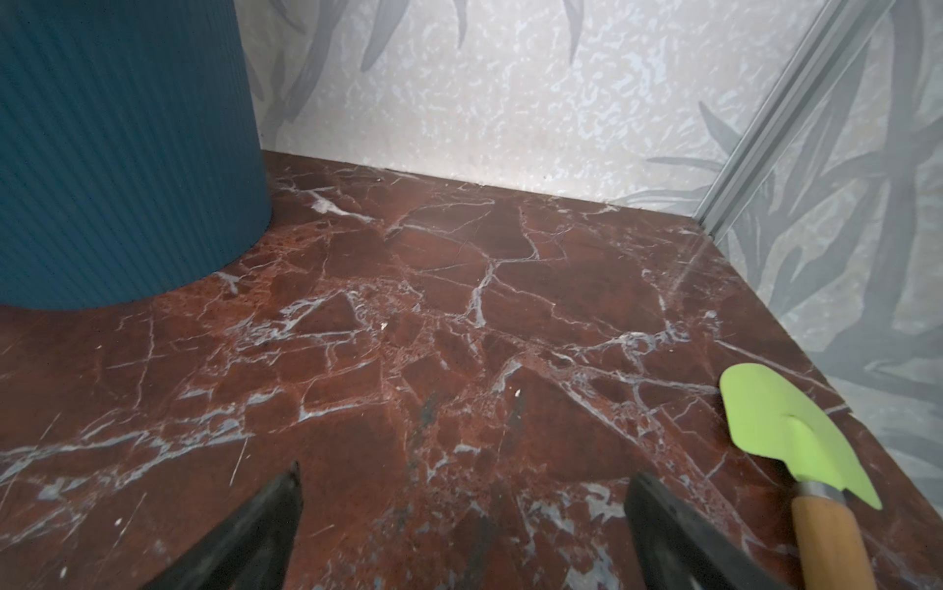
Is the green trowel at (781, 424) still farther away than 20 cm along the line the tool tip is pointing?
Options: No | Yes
No
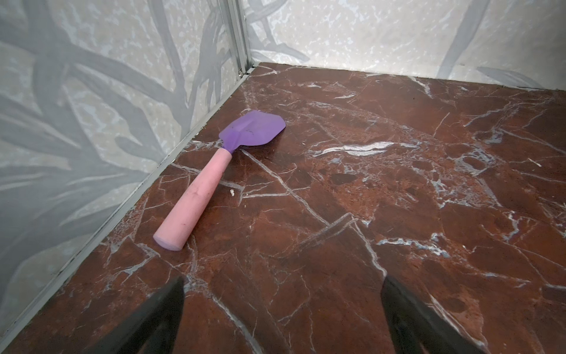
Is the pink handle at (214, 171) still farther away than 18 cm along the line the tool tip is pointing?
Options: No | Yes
No
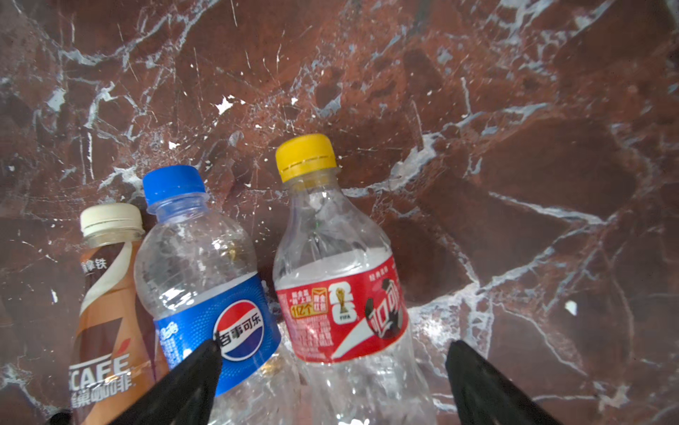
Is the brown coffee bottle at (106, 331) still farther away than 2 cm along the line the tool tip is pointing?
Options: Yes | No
Yes
